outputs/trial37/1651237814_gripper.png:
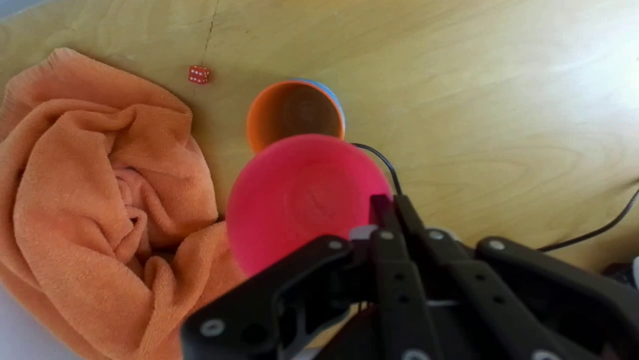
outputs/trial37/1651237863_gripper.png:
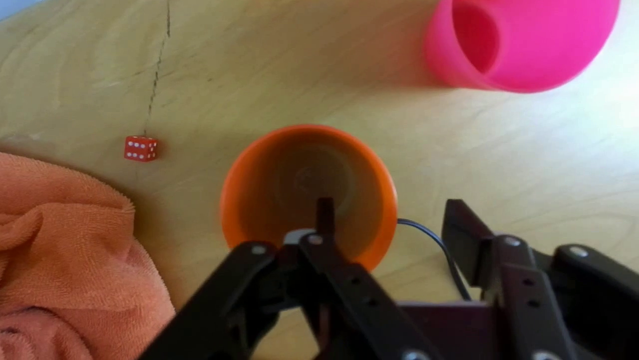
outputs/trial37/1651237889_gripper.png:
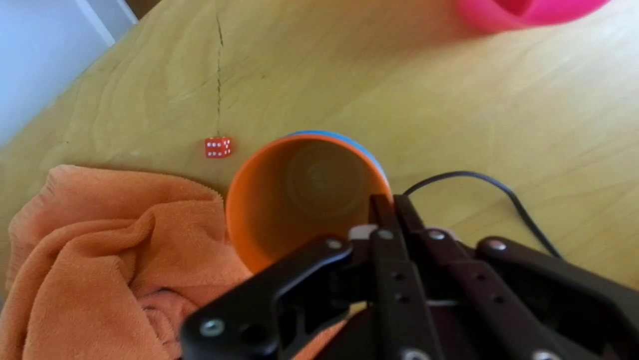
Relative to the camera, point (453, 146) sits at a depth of 27.2 centimeters.
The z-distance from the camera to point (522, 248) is 11.9 centimeters.
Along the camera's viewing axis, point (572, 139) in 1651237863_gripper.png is 25.5 centimeters out.
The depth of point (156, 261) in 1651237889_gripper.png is 27.9 centimeters.
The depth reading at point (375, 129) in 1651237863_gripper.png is 25.4 centimeters.
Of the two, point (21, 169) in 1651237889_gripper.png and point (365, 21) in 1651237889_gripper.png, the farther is point (21, 169) in 1651237889_gripper.png.
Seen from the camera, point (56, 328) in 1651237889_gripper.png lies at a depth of 24.1 centimeters.
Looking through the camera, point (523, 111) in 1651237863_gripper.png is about 25.2 centimeters away.
